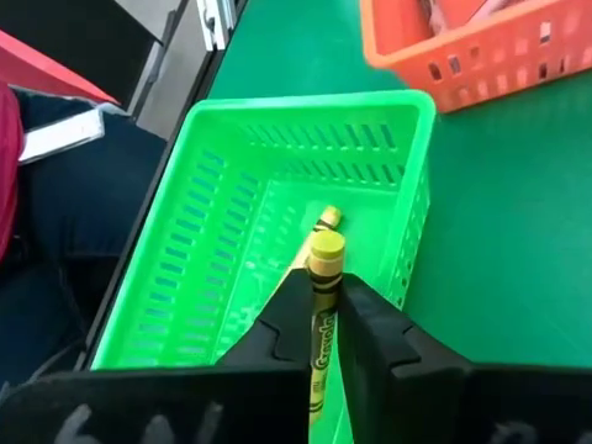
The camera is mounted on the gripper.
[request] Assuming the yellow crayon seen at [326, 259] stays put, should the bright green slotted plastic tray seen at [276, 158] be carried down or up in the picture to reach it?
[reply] Down.
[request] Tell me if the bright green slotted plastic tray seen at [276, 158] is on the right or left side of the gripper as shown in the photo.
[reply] Left.
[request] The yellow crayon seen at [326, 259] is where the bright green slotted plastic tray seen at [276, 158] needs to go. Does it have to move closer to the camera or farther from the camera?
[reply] Closer.
